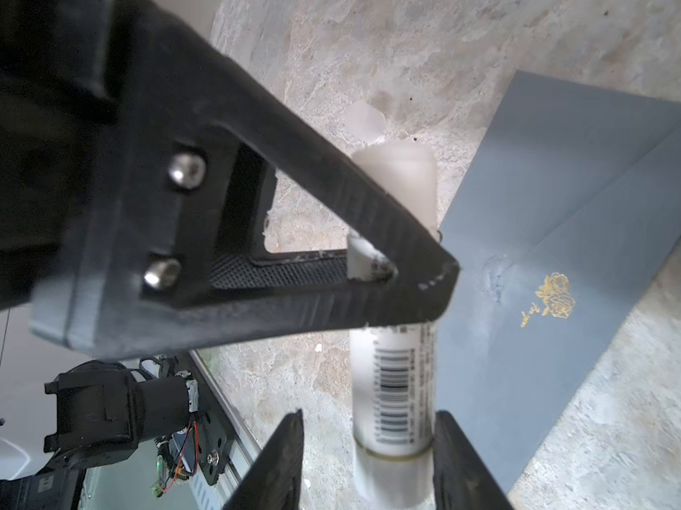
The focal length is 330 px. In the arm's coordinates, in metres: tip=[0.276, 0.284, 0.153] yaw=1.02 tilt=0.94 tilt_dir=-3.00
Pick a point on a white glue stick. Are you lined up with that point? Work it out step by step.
White glue stick: at (391, 385)
Going straight down, the gripper lands at: (355, 433)
Gap right in the image ≈ 0.014 m
Gap up in the image ≈ 0.013 m
Image right, in the arm's axes = (cos(yaw), sin(yaw)) = (cos(1.02), sin(1.02)) = (0.523, 0.852)
Image up, in the arm's axes = (-sin(yaw), cos(yaw)) = (-0.852, 0.523)
Move = gap right × image right + gap up × image up = 0.014 × (0.523, 0.852) + 0.013 × (-0.852, 0.523) = (-0.004, 0.019) m
New position = tip + move = (0.276, 0.284) + (-0.004, 0.019) = (0.272, 0.303) m
Distance to move = √((-0.004)² + 0.019²) = 0.019 m
Lined up (within 0.02 m)? 0.019 < 0.02, so yes
